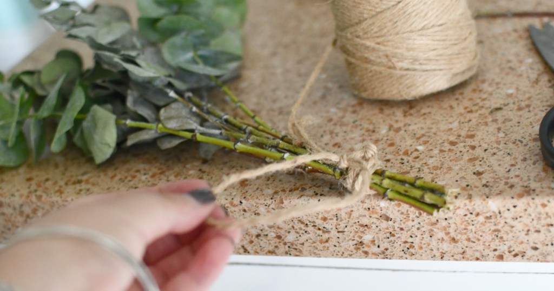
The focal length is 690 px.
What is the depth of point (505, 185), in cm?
41.3
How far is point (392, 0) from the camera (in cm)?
45.6
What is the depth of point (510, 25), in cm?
57.1
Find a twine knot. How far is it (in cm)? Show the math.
Position in the image: (360, 167)
Endpoints: (348, 189), (371, 143)
Size in the image = sqrt((371 - 348)**2 + (189 - 143)**2) = 51 px
Real size ~ 3.1 cm
Distance = focal length * real size / size in the image = 690 * 3.1 / 51 = 41.9 cm
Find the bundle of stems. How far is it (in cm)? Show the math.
Position in the image: (285, 149)
Endpoints: (119, 120), (447, 202)
Size in the image = sqrt((447 - 119)**2 + (202 - 120)**2) = 338 px
Real size ~ 22.3 cm
Distance = focal length * real size / size in the image = 690 * 22.3 / 338 = 45.5 cm
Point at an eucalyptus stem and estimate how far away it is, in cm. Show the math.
Position in the image: (275, 157)
Endpoints: (53, 112), (435, 206)
Size in the image = sqrt((435 - 53)**2 + (206 - 112)**2) = 393 px
Real size ~ 25.4 cm
Distance = focal length * real size / size in the image = 690 * 25.4 / 393 = 44.6 cm
